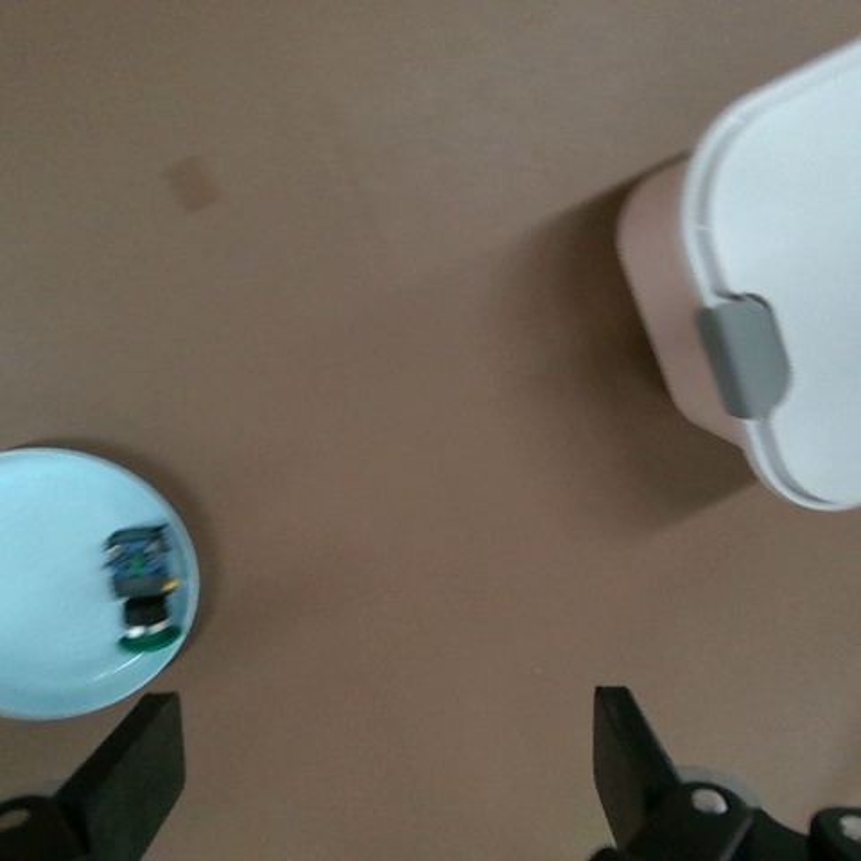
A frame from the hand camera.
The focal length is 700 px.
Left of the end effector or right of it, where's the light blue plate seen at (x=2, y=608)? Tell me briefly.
Going by the photo, left.
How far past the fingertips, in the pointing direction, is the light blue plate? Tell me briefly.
Approximately 28.8cm.
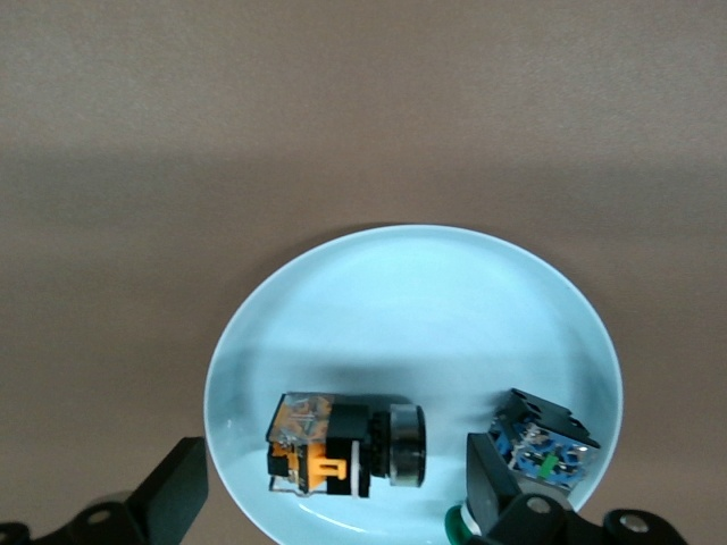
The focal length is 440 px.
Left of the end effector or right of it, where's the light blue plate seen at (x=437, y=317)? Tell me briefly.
Going by the photo, right.
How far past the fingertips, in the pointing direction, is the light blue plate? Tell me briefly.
Approximately 3.7cm.
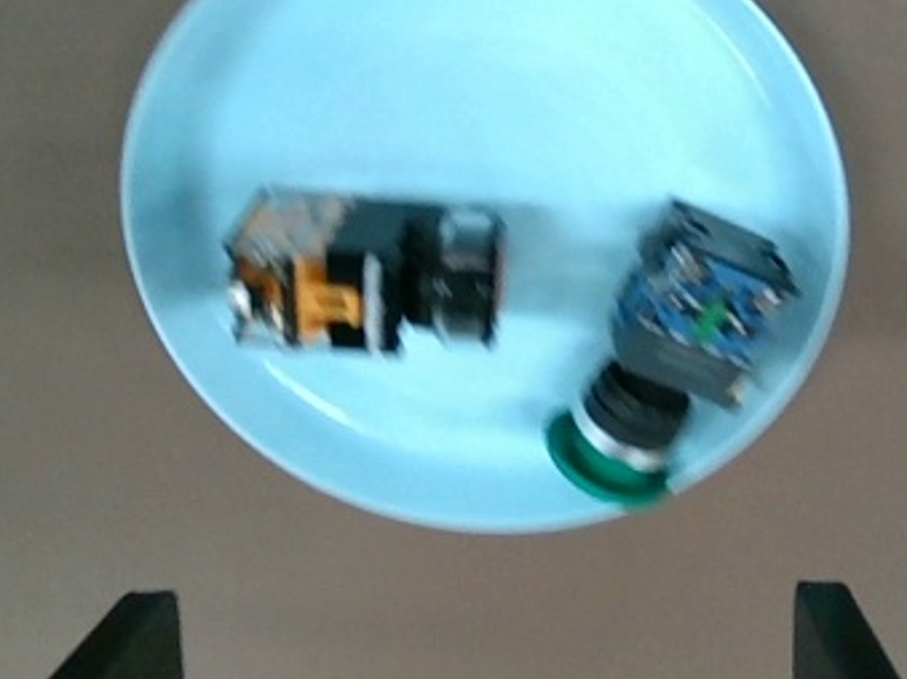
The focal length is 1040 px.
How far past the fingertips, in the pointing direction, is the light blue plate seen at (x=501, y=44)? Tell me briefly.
Approximately 10.4cm.
